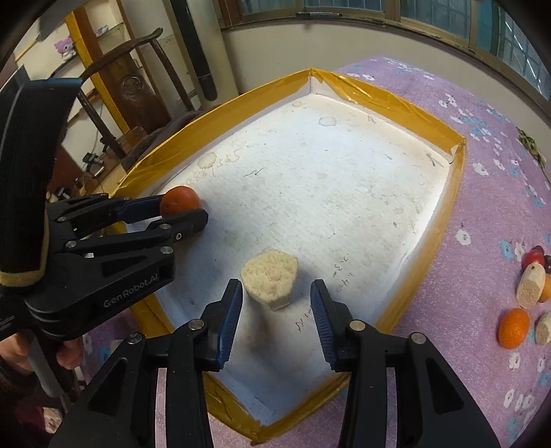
Q: how far is the surface at (254, 263) from the surface at (173, 168) in real life
Options: 0.04 m | 0.08 m | 0.15 m | 0.28 m
A: 0.15 m
Q: Give me the direct distance from the surface at (335, 209) to the surface at (229, 259).
Options: 0.09 m | 0.16 m
A: 0.09 m
Q: In this picture, how far from the camera is the surface at (119, 191)?
Options: 0.09 m | 0.06 m | 0.15 m | 0.03 m
A: 0.15 m
Q: Let me know how far beyond the surface at (229, 259) the surface at (245, 74) sits along the viewing direction.
Options: 1.36 m | 2.14 m
A: 1.36 m
Q: Estimate, in the real 3D scene, the distance from the surface at (119, 191) to the surface at (352, 349).
Options: 0.42 m | 0.21 m
A: 0.21 m
Q: Can you tell me whether the surface at (335, 209) or the surface at (173, 168) is closer to the camera?
Options: the surface at (335, 209) | the surface at (173, 168)
A: the surface at (335, 209)
Q: Quick one: how much further out is the surface at (254, 263) than the surface at (352, 349)?
Options: 0.03 m | 0.18 m | 0.09 m | 0.05 m
A: 0.05 m
